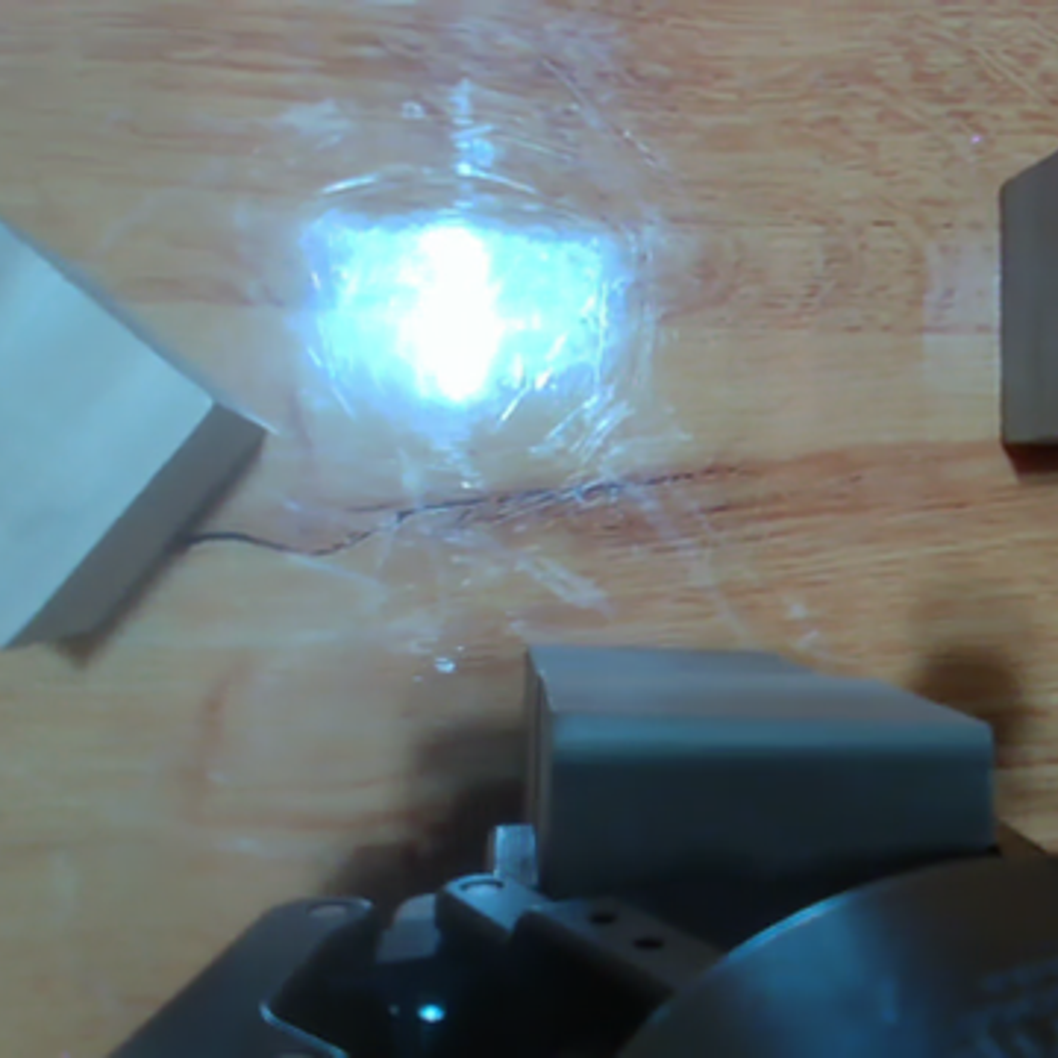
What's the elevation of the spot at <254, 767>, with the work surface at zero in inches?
0.0 inches
